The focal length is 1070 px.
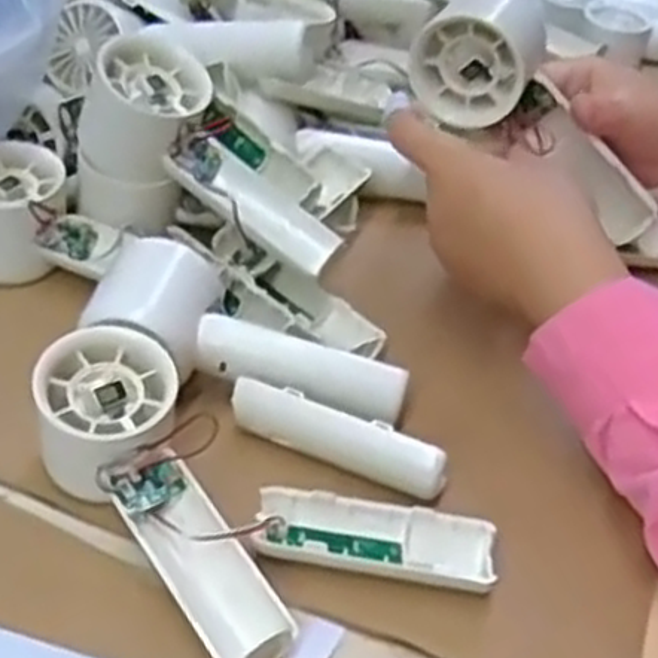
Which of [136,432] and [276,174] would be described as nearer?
[136,432]

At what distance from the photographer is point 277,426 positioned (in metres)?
0.464

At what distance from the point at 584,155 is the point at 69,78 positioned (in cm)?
28.1

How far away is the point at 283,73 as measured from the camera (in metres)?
0.574

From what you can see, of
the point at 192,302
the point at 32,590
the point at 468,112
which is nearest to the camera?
the point at 32,590

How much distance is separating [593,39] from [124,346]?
0.460 m

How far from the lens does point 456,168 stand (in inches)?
19.11

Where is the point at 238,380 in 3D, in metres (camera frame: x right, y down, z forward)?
(-0.040, 0.023, 0.468)

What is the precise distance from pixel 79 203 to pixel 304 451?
7.56 inches

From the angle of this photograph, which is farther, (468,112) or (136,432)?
(468,112)

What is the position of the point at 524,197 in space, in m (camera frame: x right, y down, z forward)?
(0.084, -0.057, 0.471)

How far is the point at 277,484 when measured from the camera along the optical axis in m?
0.448

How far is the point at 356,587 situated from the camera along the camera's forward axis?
1.398 feet

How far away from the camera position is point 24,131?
567 millimetres

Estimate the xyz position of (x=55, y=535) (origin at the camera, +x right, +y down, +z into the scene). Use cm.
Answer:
(-11.3, 8.5, 43.3)

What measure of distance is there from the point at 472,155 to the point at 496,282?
2.27 inches

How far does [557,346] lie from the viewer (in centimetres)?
45.2

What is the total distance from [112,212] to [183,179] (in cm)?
4.6

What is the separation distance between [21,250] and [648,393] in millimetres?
297

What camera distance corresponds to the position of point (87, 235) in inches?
21.45

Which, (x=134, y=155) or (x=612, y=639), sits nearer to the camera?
(x=612, y=639)

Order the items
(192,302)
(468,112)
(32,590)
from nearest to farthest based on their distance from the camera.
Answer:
(32,590), (192,302), (468,112)

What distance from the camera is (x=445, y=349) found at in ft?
1.757
